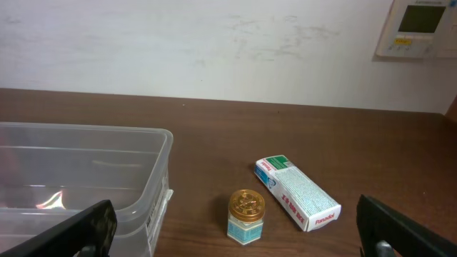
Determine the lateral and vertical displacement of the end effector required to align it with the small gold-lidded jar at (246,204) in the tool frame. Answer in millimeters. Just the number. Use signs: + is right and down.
(21, 108)
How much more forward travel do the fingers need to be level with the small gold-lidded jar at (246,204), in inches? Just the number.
4.8
